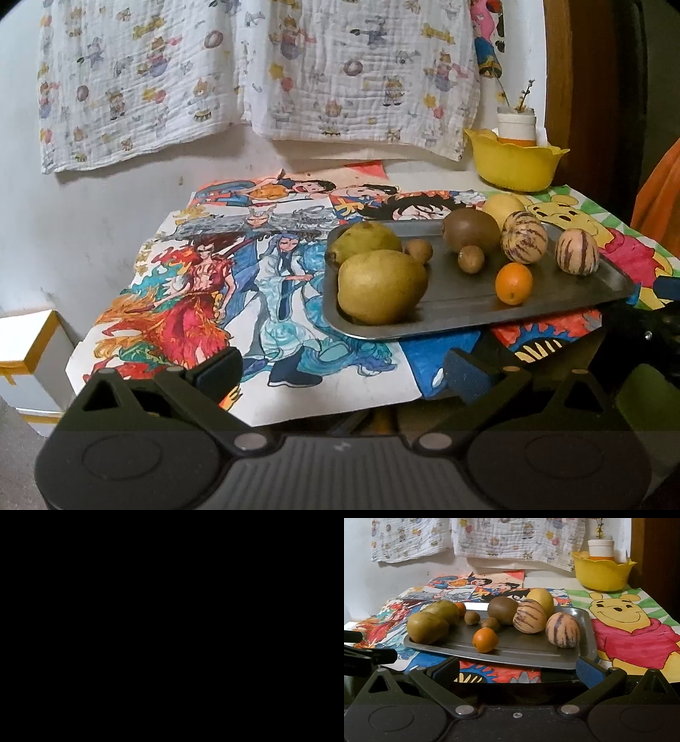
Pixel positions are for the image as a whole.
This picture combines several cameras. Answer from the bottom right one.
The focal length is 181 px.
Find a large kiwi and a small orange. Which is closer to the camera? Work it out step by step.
Large kiwi: at (503, 609), depth: about 30.4 cm
Small orange: at (485, 640), depth: about 23.3 cm
Compare the depths: 23.3 < 30.4
Answer: small orange
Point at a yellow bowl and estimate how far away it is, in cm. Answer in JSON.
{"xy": [602, 575], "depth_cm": 44.3}
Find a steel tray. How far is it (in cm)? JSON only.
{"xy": [527, 653], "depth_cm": 24.4}
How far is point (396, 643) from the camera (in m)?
0.268
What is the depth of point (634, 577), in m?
0.490
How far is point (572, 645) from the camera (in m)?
0.230
